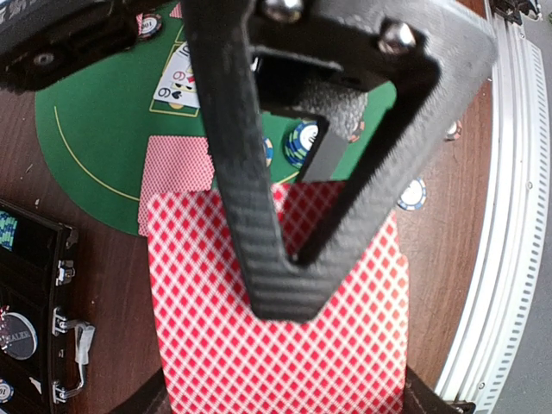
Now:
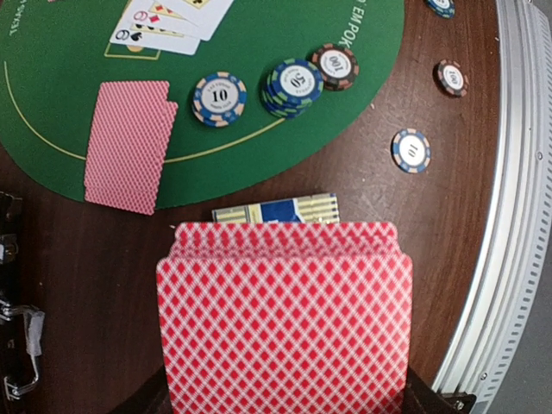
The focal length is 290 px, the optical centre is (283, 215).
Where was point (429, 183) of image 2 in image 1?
[426, 217]
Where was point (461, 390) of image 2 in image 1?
[460, 398]
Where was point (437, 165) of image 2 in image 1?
[433, 202]
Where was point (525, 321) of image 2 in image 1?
[520, 336]
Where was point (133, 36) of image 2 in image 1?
[173, 94]
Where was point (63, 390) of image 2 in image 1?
[106, 395]
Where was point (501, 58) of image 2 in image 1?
[493, 98]
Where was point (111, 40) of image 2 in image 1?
[154, 97]
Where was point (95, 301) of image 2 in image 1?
[144, 317]
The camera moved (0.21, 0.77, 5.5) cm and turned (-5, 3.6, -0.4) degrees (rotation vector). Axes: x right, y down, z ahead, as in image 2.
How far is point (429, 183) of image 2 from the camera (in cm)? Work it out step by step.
In image 1: (426, 217)
Lens distortion: too large to triangulate
Depth ≈ 24.0 cm
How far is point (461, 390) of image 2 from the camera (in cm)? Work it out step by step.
In image 1: (460, 398)
Lens distortion: too large to triangulate
Depth ≈ 25.5 cm
